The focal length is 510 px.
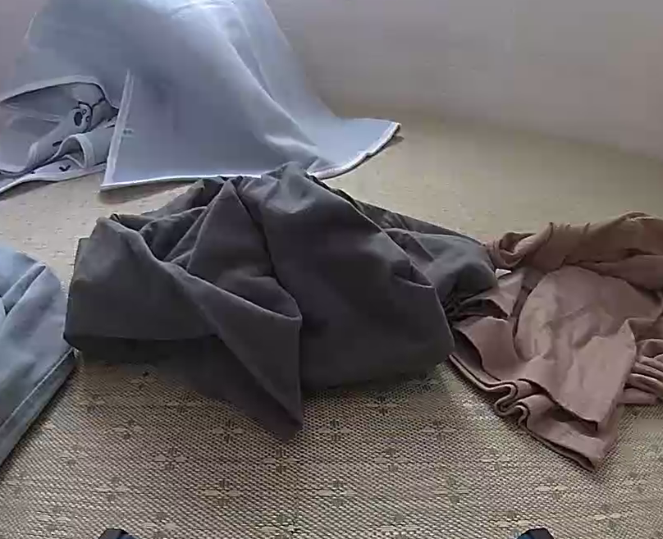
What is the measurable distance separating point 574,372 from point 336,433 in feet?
0.589

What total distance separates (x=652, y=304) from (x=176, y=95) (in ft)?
2.517

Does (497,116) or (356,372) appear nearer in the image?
(356,372)

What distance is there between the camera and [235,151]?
0.748m

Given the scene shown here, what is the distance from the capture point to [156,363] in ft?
1.108

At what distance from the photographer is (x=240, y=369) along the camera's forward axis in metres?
0.310

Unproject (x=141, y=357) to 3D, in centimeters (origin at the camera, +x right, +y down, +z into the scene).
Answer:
(-13.7, 5.9, 34.2)

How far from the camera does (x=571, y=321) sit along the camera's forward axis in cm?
37.7

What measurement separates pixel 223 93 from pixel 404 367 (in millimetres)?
610

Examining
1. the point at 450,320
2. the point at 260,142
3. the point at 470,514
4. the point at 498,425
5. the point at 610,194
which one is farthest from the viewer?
the point at 610,194

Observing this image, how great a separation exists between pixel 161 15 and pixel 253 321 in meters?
0.736

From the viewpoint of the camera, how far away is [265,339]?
27.4 cm

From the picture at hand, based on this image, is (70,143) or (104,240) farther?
(70,143)

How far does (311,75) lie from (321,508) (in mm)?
1140

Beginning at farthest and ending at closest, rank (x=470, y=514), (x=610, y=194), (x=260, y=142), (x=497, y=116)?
(x=497, y=116)
(x=610, y=194)
(x=260, y=142)
(x=470, y=514)

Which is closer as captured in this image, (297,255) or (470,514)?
(470,514)

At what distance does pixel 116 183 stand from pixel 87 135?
0.579 feet

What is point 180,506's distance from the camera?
234 mm

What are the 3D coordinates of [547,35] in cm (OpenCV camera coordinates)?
(55.3, -65.2, 115.3)

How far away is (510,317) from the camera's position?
37.1 centimetres

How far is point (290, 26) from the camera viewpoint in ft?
3.757

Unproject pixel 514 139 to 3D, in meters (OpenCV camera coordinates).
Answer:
(0.418, -0.320, 1.104)

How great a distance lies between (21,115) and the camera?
2.810ft
